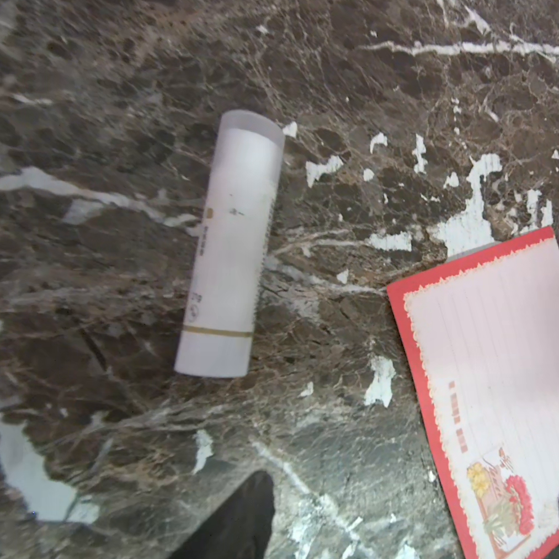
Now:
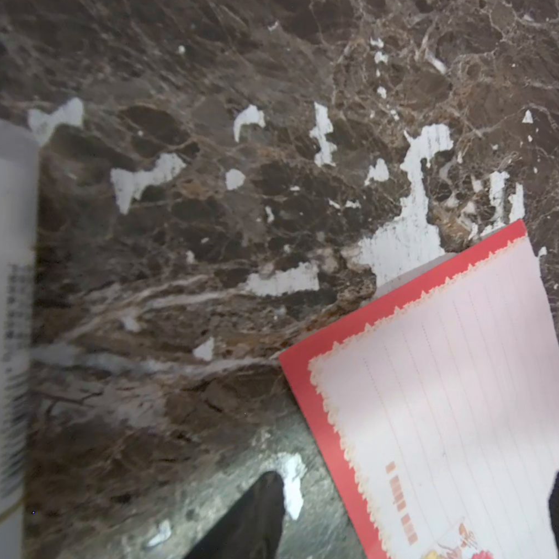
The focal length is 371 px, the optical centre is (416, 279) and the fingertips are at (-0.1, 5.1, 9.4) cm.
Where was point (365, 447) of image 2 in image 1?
[436, 363]
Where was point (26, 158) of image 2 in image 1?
[281, 144]
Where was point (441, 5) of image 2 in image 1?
[496, 79]
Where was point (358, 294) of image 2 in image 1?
[435, 258]
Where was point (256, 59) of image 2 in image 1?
[385, 106]
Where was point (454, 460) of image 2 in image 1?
[497, 395]
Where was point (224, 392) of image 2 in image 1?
[351, 306]
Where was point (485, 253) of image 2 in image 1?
[523, 245]
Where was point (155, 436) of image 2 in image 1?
[311, 324]
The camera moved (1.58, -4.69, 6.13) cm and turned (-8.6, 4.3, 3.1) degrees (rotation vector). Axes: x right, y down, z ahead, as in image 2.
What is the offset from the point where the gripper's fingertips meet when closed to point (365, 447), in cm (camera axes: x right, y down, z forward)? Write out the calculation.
Same point in image 1: (436, 363)
Lens distortion: small
With the camera's turn undone = (436, 363) rotated by (8.6, -4.3, -3.1) degrees = (411, 305)
Disparity in y = 305 − 447 = -142 px
Pixels from centre = 305 − 279 = 26 px
Depth = (focal length × move down − pixels from centre × move ahead) / disparity = (371 × (-4.69) − 26 × 6.13) / (-142) = (-1739.99 − 159.38) / (-142) = -1899.37 / (-142) = 13.4 cm
Right of the camera ≈ -1.8 cm
Down from the camera ≈ 5.6 cm
Offset = (right, down, depth) − fingertips = (-1.8, 5.6, 13.4) − (-0.1, 5.1, 9.4) = (-1.7, 0.5, 4.0) cm
Between the fingers? no
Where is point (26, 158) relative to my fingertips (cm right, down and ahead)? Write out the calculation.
Same point in image 1: (281, 144)
Lens distortion: small
With the camera's turn undone = (281, 144) rotated by (8.6, -4.3, -3.1) degrees = (228, 80)
Disparity in x = 228 − 26 = 202 px
Pixels from centre = 228 − 416 = -188 px
Depth = (focal length × move right − pixels from centre × move ahead) / disparity = (371 × 1.58 − (-188) × 6.13) / 202 = (586.18 − (-1152.44)) / 202 = 1738.62 / 202 = 8.6 cm
Right of the camera ≈ -9.0 cm
Down from the camera ≈ -2.6 cm
Offset = (right, down, depth) − fingertips = (-9.0, -2.6, 8.6) − (-0.1, 5.1, 9.4) = (-8.9, -7.7, -0.8) cm
Between the fingers? no
